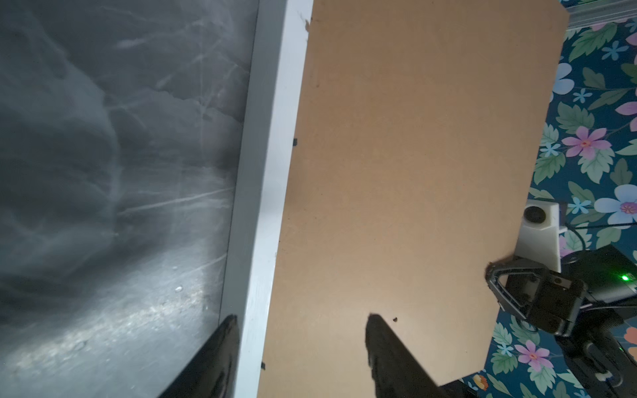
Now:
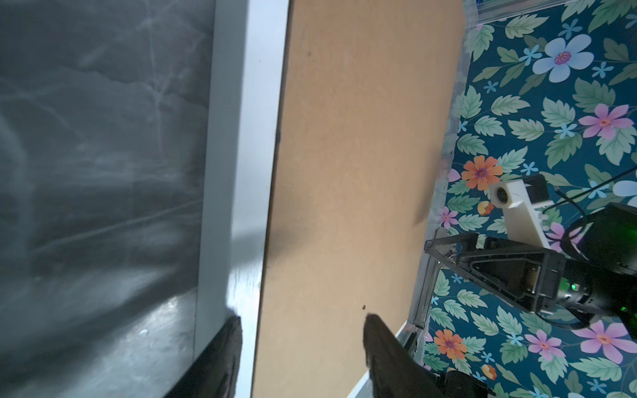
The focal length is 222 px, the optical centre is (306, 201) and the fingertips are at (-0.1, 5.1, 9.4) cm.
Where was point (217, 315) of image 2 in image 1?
[242, 276]
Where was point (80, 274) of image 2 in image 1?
[142, 235]
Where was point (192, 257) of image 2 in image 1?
[218, 233]
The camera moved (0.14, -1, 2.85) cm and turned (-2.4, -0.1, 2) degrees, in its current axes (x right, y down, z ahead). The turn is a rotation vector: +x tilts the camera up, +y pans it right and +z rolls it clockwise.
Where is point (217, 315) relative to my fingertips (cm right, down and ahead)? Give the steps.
Match in image 1: (242, 276)
Lens distortion: small
Corrected for the turn = (242, 276) rotated by (2.4, 0.1, -2) degrees = (246, 268)
Shift in y = 268 − 315 = -47 px
Pixels from centre = 268 − 201 = 67 px
Depth = (focal length × move down − pixels from centre × move ahead) / shift = (222 × (-1) − 67 × 2.85) / (-47) = (-222 − 190.95) / (-47) = -412.95 / (-47) = 8.8 cm
Right of the camera ≈ -3.5 cm
Down from the camera ≈ 4.2 cm
Offset = (right, down, depth) − fingertips = (-3.5, 4.2, 8.8) − (-0.1, 5.1, 9.4) = (-3.4, -0.9, -0.6) cm
Would closing now pinch that exact spot? maybe
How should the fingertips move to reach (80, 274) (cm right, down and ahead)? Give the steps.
Match in image 1: (142, 235)
Lens distortion: small
Corrected for the turn = (142, 235) rotated by (2.4, 0.1, -2) degrees = (145, 231)
Shift in x = 145 − 80 = 65 px
Pixels from centre = 145 − 306 = -161 px
Depth = (focal length × move right − pixels from centre × move ahead) / shift = (222 × 0.14 − (-161) × 2.85) / 65 = (31.08 − (-458.85)) / 65 = 489.93 / 65 = 7.5 cm
Right of the camera ≈ -7.7 cm
Down from the camera ≈ 2.3 cm
Offset = (right, down, depth) − fingertips = (-7.7, 2.3, 7.5) − (-0.1, 5.1, 9.4) = (-7.6, -2.8, -1.9) cm
Would closing now pinch that exact spot? no
